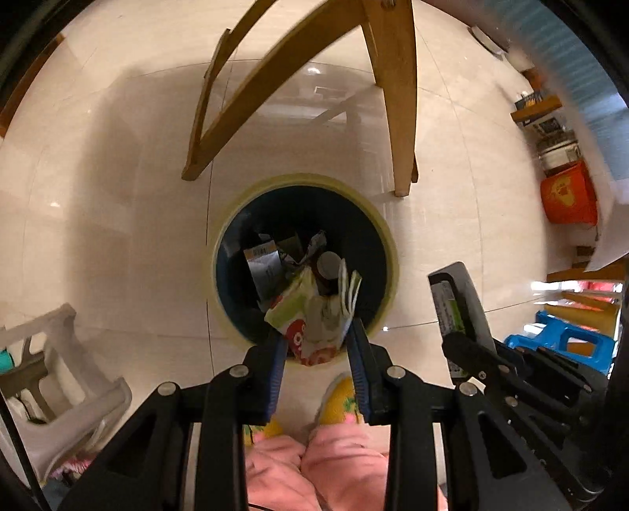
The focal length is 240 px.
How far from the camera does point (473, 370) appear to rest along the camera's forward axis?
0.103 metres

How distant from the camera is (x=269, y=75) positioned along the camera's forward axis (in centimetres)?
18.7

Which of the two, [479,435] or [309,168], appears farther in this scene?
[309,168]

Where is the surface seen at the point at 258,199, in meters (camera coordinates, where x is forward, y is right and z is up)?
(0.281, -0.066, 0.082)

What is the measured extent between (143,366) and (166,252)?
0.953 feet

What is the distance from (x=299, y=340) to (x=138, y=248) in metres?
0.528

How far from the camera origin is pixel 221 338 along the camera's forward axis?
0.487 m

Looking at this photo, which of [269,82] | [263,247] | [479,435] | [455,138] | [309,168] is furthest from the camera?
[455,138]

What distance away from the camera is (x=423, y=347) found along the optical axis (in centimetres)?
57.2

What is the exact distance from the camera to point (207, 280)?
0.255 metres

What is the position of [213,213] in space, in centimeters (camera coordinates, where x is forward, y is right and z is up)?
(48.8, -21.7, 11.6)

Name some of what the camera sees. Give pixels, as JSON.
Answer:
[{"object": "orange box", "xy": [568, 195]}, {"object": "white plastic stool", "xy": [59, 377]}]

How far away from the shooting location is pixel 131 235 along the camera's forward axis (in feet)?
1.469

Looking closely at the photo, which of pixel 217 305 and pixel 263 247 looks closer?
pixel 217 305

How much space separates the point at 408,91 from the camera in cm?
18.7

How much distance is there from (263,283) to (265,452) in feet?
1.130

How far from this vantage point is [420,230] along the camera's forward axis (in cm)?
57.6

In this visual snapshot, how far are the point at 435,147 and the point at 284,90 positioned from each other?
0.467 meters
